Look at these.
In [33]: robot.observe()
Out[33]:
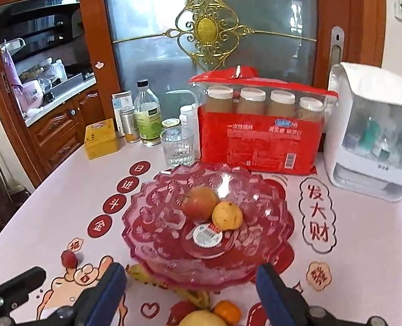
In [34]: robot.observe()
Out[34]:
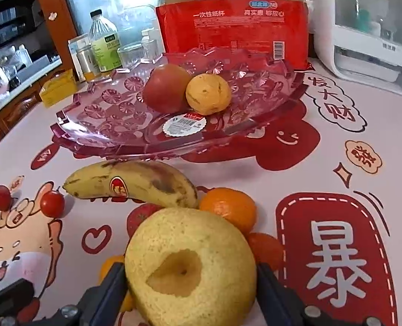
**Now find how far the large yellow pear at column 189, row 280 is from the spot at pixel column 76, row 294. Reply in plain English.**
The straight-line distance between the spot at pixel column 76, row 294 and the large yellow pear at column 189, row 280 is 11.6 cm.

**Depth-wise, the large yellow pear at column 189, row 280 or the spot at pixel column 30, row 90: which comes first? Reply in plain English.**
When the large yellow pear at column 189, row 280 and the spot at pixel column 30, row 90 are compared by distance to the camera, the closer is the large yellow pear at column 189, row 280.

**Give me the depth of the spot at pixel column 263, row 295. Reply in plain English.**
The picture puts the spot at pixel column 263, row 295 at a depth of 8.8 cm.

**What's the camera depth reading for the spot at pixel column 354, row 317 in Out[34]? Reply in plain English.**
Relative to the camera, the spot at pixel column 354, row 317 in Out[34] sits at a depth of 9.8 cm.

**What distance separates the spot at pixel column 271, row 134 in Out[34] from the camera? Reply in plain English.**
The spot at pixel column 271, row 134 in Out[34] appears at a camera distance of 25.1 cm.

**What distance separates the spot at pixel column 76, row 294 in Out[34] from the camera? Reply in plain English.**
The z-distance from the camera to the spot at pixel column 76, row 294 in Out[34] is 13.4 cm.

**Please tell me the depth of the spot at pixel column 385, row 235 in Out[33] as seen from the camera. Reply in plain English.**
Along the camera's viewing axis, the spot at pixel column 385, row 235 in Out[33] is 36.8 cm out.

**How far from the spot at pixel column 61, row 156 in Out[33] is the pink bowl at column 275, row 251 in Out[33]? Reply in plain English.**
A straight line from the pink bowl at column 275, row 251 in Out[33] to the spot at pixel column 61, row 156 in Out[33] would be 159.0 cm long.

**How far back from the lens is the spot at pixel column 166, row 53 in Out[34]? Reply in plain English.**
The spot at pixel column 166, row 53 in Out[34] lies at roughly 34.1 cm from the camera.

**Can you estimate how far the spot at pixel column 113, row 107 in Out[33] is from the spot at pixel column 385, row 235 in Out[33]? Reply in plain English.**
The distance separating the spot at pixel column 385, row 235 in Out[33] and the spot at pixel column 113, row 107 in Out[33] is roughly 89.0 cm.

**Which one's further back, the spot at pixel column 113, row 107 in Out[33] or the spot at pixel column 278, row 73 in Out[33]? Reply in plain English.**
Of the spot at pixel column 113, row 107 in Out[33] and the spot at pixel column 278, row 73 in Out[33], the more remote from the camera is the spot at pixel column 113, row 107 in Out[33].

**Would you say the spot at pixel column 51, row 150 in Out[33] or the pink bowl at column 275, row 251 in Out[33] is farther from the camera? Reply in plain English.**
Between the pink bowl at column 275, row 251 in Out[33] and the spot at pixel column 51, row 150 in Out[33], the one that lies farther from the camera is the spot at pixel column 51, row 150 in Out[33].

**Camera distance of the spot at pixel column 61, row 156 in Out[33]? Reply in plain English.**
Looking through the camera, the spot at pixel column 61, row 156 in Out[33] is about 141.7 cm away.

